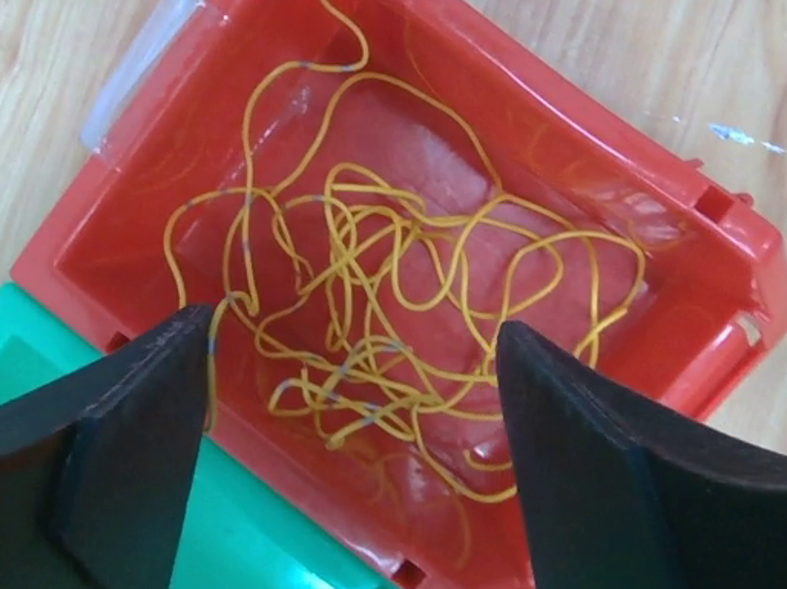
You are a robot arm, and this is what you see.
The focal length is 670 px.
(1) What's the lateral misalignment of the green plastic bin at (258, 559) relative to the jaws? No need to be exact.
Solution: 4 cm to the left.
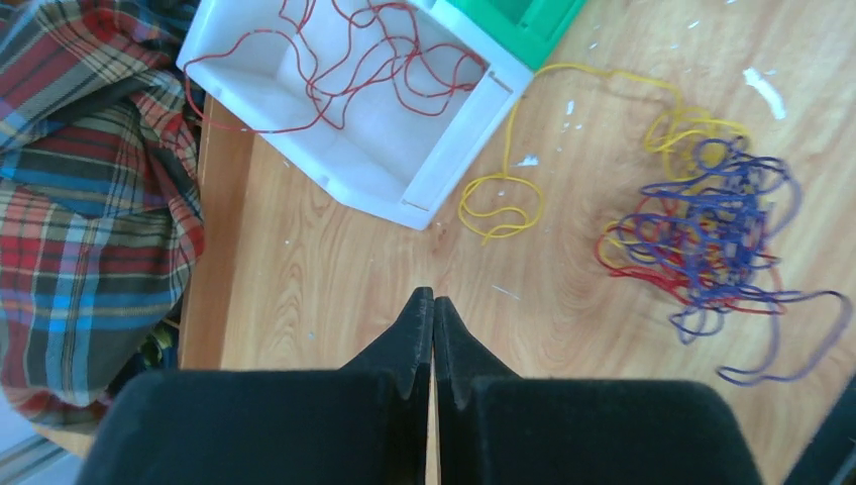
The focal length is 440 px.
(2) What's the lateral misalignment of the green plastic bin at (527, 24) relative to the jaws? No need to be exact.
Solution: 5 cm to the right.
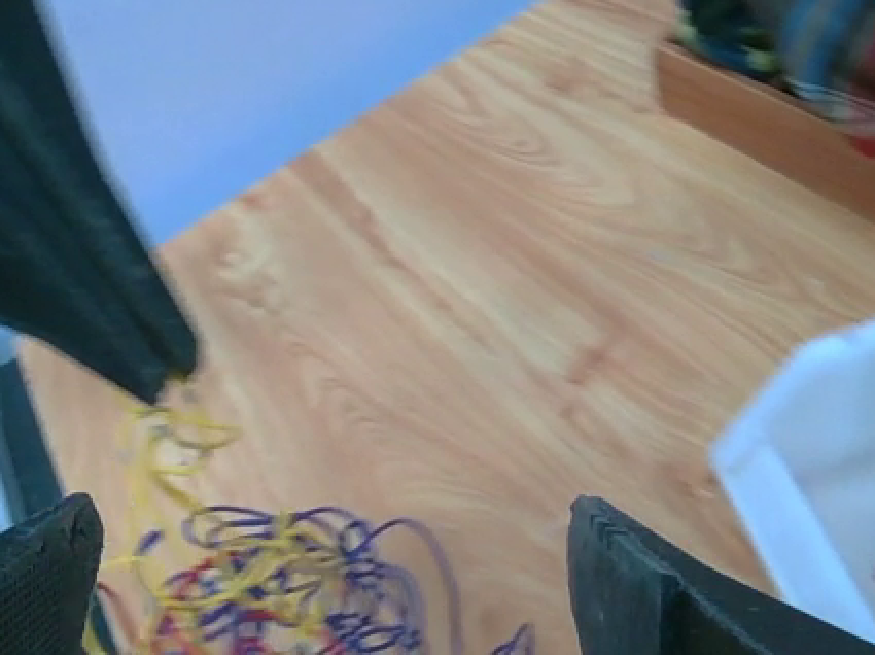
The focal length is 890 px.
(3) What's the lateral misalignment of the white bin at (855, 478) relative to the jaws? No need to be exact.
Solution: 21 cm to the right.
